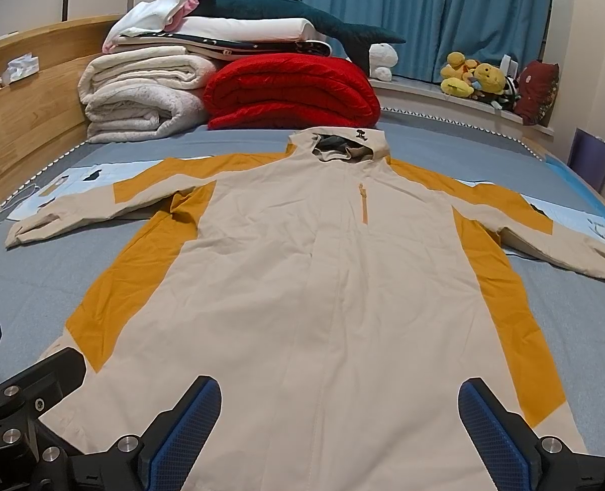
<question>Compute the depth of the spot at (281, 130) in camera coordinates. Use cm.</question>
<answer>Depth: 97.6 centimeters.</answer>
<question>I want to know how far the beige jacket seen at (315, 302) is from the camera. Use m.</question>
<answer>The camera is 0.342 meters from the beige jacket seen at (315, 302).</answer>
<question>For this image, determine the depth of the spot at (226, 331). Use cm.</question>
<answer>Roughly 31.1 centimeters from the viewpoint.</answer>
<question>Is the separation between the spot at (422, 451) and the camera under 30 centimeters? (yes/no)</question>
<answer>yes</answer>
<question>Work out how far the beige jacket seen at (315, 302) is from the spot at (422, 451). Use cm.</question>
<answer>Just about 19.4 centimeters.</answer>
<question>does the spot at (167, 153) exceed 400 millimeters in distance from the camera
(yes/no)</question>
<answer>yes</answer>
